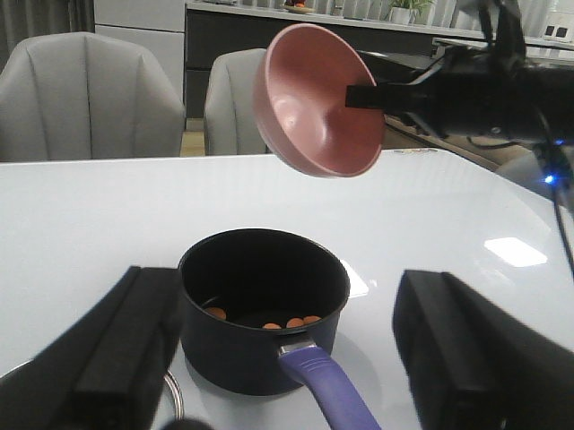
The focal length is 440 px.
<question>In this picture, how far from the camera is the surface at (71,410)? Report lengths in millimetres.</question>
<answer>69mm</answer>
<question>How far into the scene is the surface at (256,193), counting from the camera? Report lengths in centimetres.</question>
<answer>80.3cm</answer>
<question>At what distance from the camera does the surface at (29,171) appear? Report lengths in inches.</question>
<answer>30.5in</answer>
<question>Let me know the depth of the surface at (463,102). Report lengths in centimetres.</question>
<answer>33.9cm</answer>
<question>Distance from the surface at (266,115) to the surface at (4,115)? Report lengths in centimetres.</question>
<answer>100.2cm</answer>
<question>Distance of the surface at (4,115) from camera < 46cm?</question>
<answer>No</answer>
